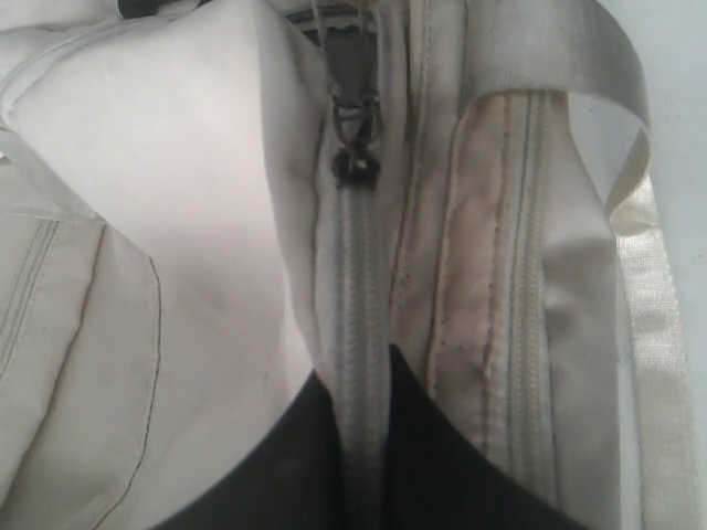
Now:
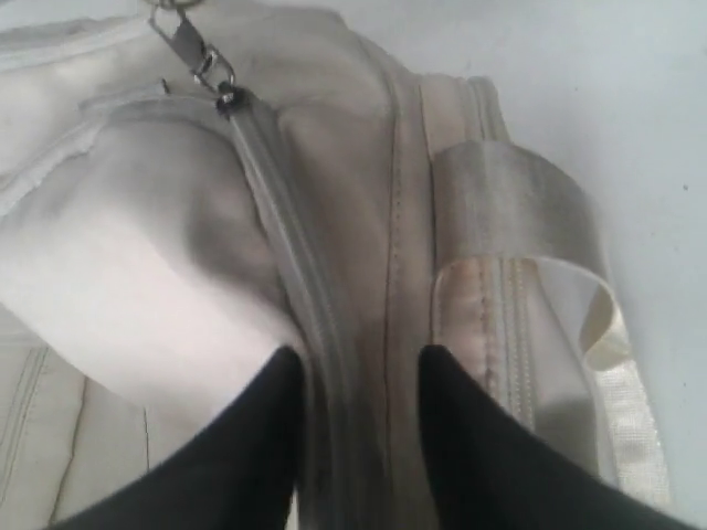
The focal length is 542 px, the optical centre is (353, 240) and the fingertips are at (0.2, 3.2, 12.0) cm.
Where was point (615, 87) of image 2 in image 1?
out of view
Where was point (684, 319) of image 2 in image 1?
out of view
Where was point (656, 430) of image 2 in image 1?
[677, 300]
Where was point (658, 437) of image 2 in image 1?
[679, 307]
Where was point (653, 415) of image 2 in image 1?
[675, 286]
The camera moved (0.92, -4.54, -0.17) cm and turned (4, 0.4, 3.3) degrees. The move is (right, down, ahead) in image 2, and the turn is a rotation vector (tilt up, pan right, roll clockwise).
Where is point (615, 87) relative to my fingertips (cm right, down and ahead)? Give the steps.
Match in image 1: out of view, so can't triangulate
Depth ≈ 28.6 cm
Right of the camera ≈ 13.7 cm
Down from the camera ≈ -7.9 cm
From the fingertips = (right, down, depth) − fingertips = (13.7, -7.9, 28.6) − (0.2, 3.2, 12.0) = (13.5, -11.1, 16.6) cm
Between the fingers? no
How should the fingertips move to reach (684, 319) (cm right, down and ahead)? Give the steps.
Match in image 1: out of view, so can't triangulate
Depth ≈ 23.1 cm
Right of the camera ≈ 13.9 cm
Down from the camera ≈ 3.3 cm
From the fingertips = (right, down, depth) − fingertips = (13.9, 3.3, 23.1) − (0.2, 3.2, 12.0) = (13.7, 0.1, 11.1) cm
Between the fingers? no
